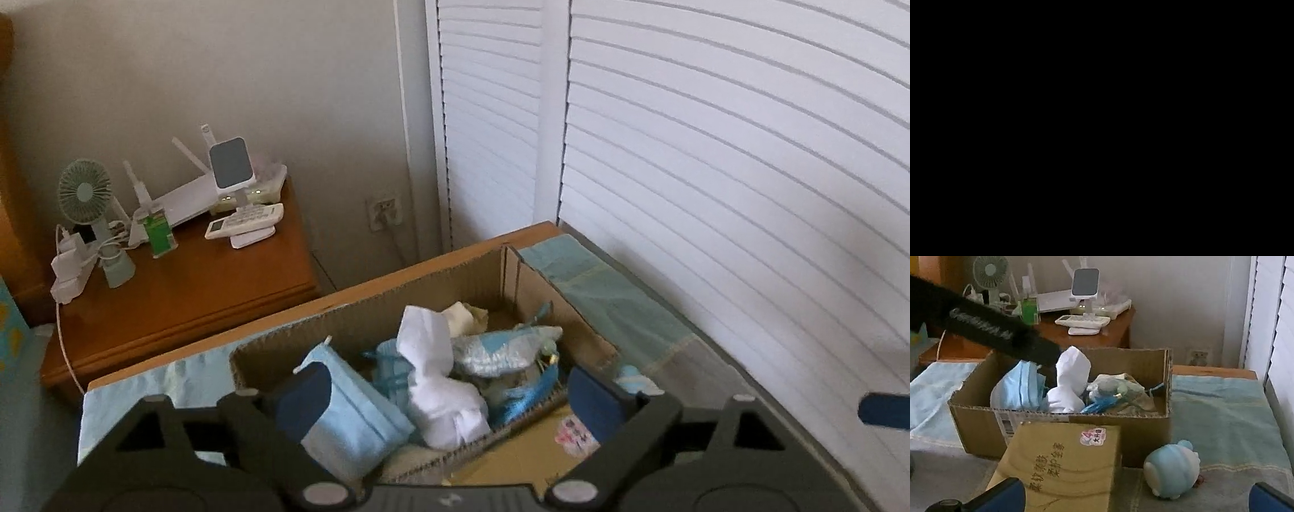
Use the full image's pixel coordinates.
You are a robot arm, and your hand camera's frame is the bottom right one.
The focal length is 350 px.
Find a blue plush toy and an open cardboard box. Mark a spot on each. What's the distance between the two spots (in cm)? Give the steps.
Blue plush toy: pixel (1174, 470), depth ~ 28.7 cm
Open cardboard box: pixel (1144, 434), depth ~ 31.4 cm
Offset in the image plane ~ 3.7 cm
Depth offset = 31.4 - 28.7 = 2.7 cm
Straight-line distance = sqrt(offset in the image plane**2 + depth offset**2) = sqrt(3.7**2 + 2.7**2) = 4.6 cm
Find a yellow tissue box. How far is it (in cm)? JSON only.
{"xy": [1065, 478], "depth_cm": 24.6}
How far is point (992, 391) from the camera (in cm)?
37.3
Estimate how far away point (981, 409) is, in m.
0.315
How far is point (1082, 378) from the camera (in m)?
0.365
